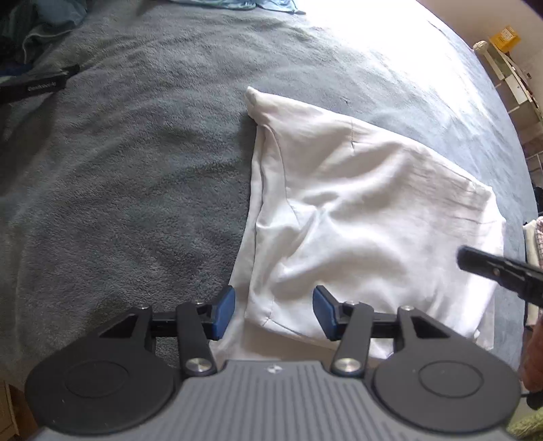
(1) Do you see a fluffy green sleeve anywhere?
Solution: no
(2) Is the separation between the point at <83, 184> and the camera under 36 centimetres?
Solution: yes
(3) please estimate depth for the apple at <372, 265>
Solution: not in view
